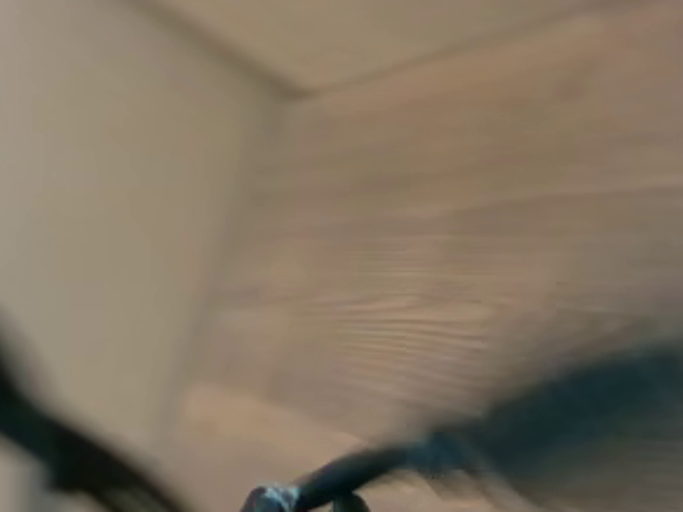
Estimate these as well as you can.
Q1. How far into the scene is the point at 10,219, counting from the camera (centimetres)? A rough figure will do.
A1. 82

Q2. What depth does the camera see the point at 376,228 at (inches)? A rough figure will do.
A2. 29

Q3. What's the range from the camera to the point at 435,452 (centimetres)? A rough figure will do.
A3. 57

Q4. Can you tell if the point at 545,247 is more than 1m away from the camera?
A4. Nope.

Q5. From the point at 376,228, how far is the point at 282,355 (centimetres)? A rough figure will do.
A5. 17

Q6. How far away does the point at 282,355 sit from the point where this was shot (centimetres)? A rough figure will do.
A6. 79

